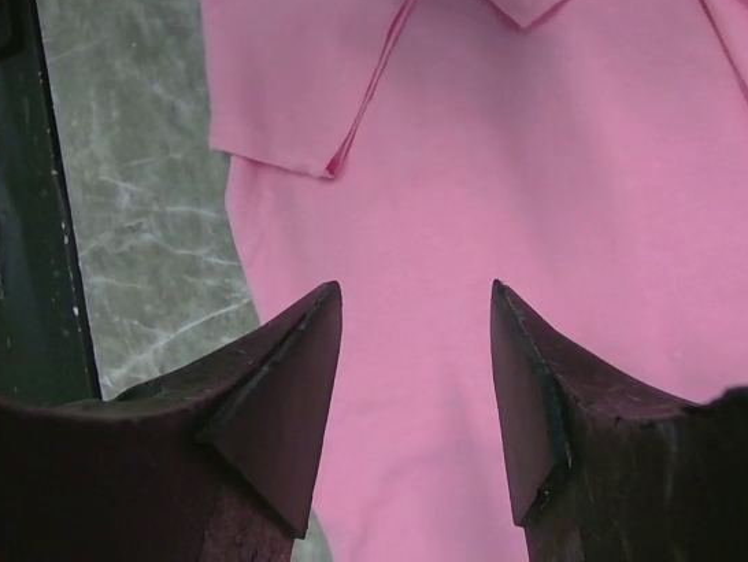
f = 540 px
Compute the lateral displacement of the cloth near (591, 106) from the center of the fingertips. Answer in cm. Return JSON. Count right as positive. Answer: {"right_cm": 8.9}
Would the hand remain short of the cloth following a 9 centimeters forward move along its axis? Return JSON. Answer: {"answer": true}
